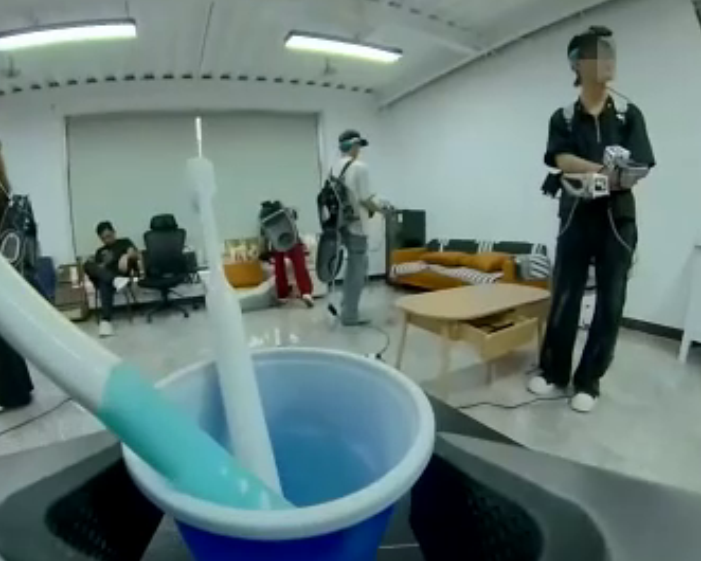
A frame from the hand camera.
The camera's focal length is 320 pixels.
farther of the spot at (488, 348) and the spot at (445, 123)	The spot at (445, 123).
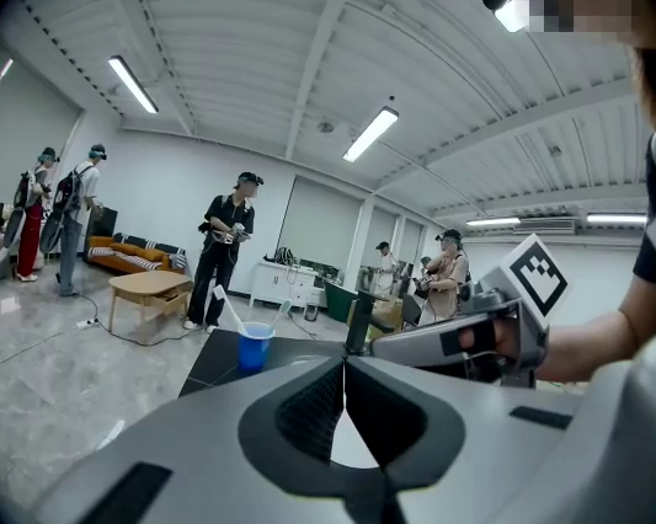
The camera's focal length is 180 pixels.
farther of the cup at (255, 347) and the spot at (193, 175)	The spot at (193, 175).
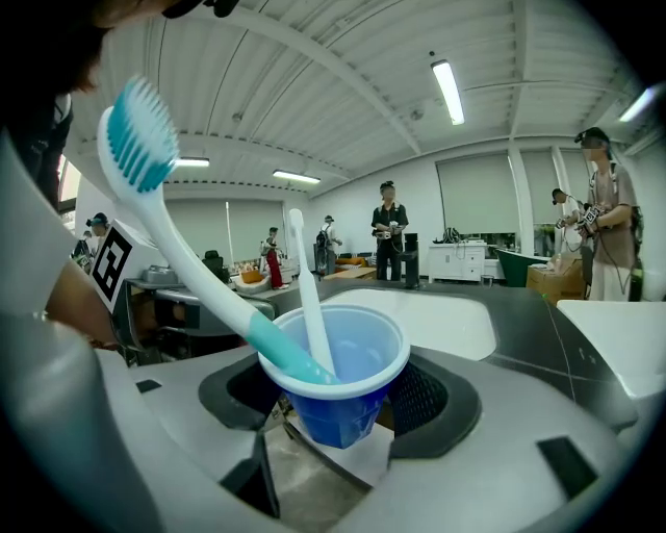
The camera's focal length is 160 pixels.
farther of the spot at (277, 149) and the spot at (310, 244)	The spot at (310, 244).
